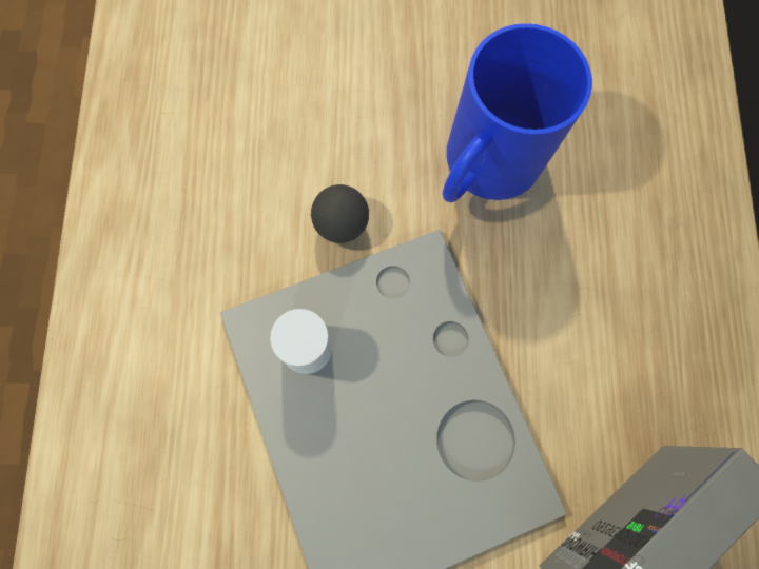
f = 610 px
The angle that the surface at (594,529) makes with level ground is 90°.
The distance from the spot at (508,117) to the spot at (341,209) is 17cm.
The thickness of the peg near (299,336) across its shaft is 4cm.
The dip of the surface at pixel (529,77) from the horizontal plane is 90°.
